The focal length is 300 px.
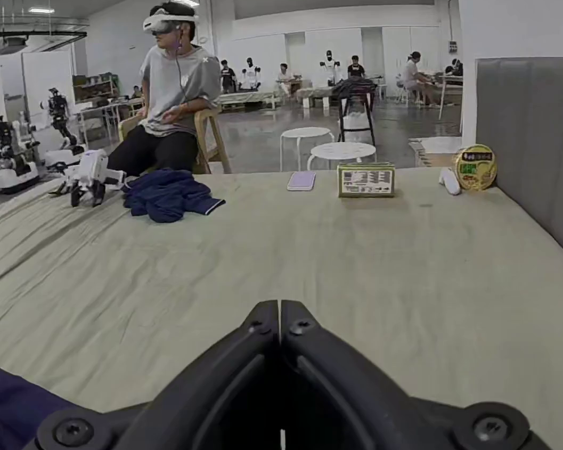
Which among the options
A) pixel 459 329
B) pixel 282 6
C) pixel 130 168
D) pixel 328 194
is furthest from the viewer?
pixel 282 6

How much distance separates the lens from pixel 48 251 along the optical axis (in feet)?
2.097

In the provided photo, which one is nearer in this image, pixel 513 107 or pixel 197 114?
pixel 513 107

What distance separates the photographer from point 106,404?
0.989 ft

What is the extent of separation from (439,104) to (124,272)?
290.67 inches

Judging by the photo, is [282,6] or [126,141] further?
[282,6]

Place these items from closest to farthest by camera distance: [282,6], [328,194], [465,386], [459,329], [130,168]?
[465,386], [459,329], [328,194], [130,168], [282,6]

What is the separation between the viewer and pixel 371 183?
2.566 ft

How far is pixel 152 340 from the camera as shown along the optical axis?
1.335 feet

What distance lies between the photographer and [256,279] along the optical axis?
53.2cm

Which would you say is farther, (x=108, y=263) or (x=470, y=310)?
(x=108, y=263)

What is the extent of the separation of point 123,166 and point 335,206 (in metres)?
1.144

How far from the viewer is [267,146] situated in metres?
3.668

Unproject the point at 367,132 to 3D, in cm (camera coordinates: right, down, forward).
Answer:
(96.9, -101.7, 319.6)

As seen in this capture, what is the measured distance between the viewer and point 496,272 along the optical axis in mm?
449

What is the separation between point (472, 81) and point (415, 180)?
0.658 meters

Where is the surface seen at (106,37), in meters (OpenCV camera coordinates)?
(-6.040, -6.106, 7.773)

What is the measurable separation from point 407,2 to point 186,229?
8.880m

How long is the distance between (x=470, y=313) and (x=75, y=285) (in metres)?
0.697

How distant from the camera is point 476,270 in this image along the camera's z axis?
467 mm

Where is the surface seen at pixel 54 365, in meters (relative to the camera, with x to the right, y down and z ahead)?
(-0.328, 0.224, 0.340)

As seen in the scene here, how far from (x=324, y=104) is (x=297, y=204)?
7.151 meters

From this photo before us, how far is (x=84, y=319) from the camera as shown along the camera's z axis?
0.437 metres
